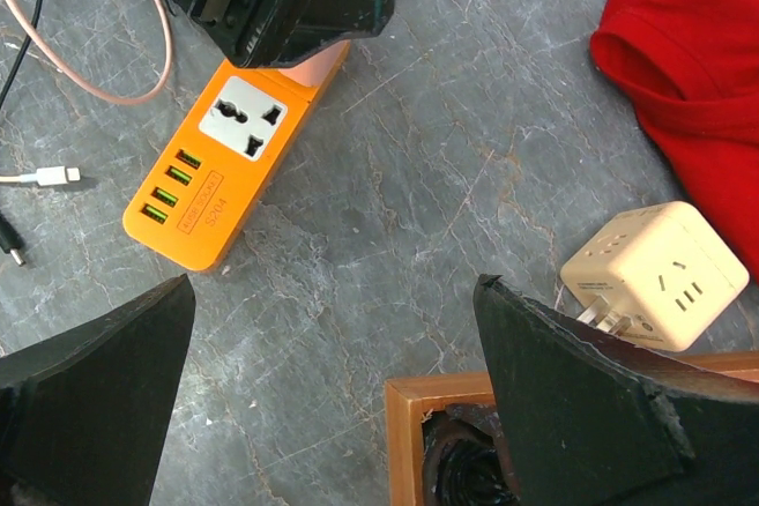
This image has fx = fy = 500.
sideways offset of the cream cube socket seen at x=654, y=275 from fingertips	0.16 m to the right
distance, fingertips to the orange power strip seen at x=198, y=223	0.11 m
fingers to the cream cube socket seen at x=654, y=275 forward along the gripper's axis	0.05 m
